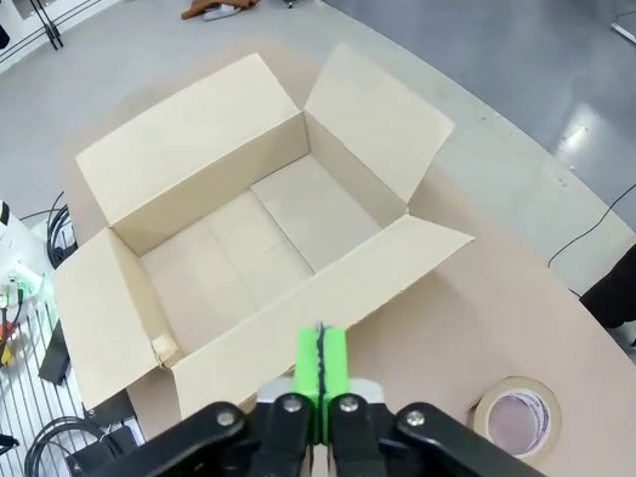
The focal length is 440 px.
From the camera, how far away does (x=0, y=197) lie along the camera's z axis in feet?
6.947

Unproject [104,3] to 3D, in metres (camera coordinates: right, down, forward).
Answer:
(-1.969, -2.208, 3.293)

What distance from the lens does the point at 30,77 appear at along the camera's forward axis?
2.887 metres

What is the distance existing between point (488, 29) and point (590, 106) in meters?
0.832

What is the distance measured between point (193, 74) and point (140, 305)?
0.627 m

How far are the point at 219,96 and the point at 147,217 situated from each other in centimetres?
21.8

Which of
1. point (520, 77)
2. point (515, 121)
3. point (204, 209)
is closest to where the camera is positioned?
point (204, 209)

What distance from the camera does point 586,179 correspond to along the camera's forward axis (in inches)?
66.36

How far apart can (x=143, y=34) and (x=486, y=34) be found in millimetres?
2439

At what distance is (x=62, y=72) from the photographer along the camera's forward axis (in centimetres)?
280.4

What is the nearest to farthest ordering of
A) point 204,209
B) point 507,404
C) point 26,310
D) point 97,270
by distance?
point 507,404 → point 97,270 → point 204,209 → point 26,310

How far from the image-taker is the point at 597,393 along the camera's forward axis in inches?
18.44

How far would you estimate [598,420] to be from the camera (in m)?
0.450

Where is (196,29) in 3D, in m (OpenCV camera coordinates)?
(-0.857, -1.491, 2.764)

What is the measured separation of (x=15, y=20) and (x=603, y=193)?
14.680ft

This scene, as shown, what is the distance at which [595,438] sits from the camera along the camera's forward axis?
17.25 inches

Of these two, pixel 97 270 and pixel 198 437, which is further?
pixel 97 270

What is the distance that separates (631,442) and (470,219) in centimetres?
41.3

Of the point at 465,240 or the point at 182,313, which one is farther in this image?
the point at 182,313

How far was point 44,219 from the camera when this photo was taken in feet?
3.150

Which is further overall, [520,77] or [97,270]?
[520,77]

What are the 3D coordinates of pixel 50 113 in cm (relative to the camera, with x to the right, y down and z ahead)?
(-183.4, -86.2, 250.4)

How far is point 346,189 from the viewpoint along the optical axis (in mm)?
688
